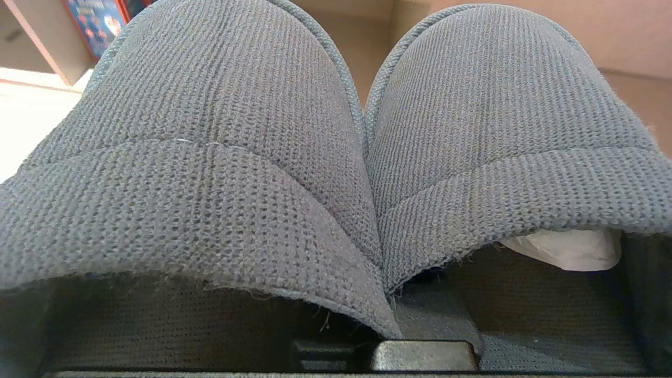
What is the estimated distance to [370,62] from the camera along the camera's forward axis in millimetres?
913

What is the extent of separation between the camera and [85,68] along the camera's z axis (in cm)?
81.3

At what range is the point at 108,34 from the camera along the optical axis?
0.800 metres

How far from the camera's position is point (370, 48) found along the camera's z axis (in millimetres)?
940
